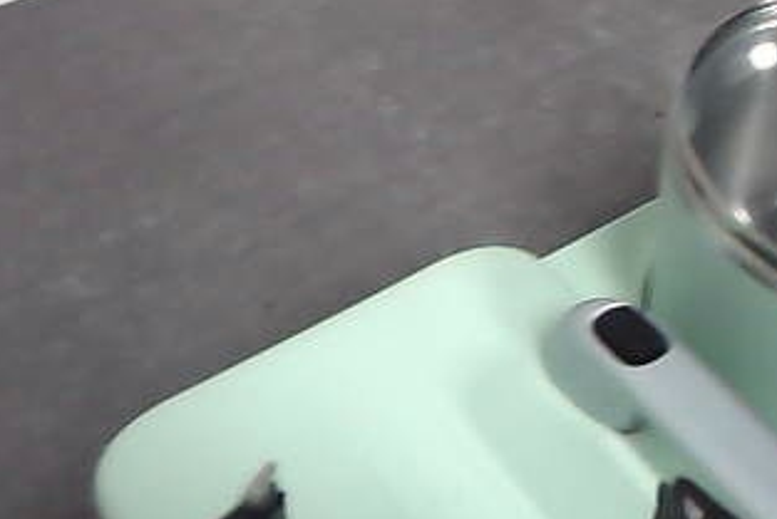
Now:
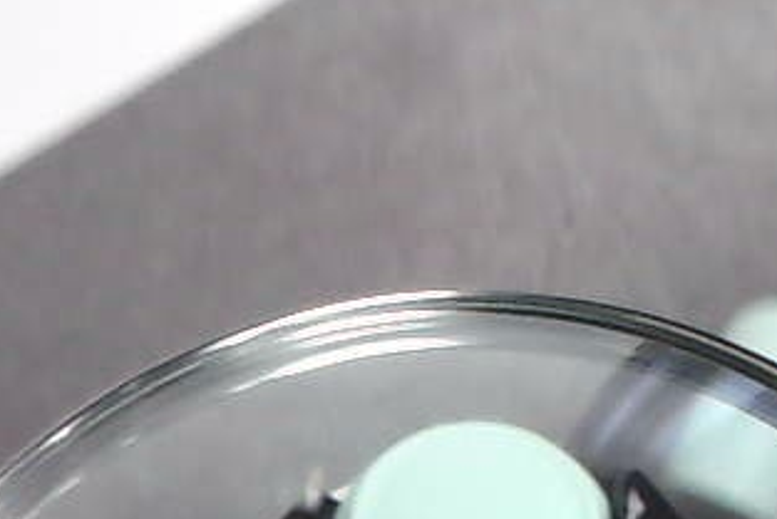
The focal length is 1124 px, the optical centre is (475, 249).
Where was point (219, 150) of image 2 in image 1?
out of view
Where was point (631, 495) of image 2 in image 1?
on the gripper
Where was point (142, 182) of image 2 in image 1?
out of view
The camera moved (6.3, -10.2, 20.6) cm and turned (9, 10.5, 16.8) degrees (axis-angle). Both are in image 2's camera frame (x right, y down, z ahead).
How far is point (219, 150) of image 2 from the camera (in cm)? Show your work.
Match in image 1: out of view, so can't triangulate
Estimated depth ≈ 60.5 cm
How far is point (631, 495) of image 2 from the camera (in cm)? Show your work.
Match in image 1: it moves with the camera, so can't triangulate
Estimated depth ≈ 11.2 cm
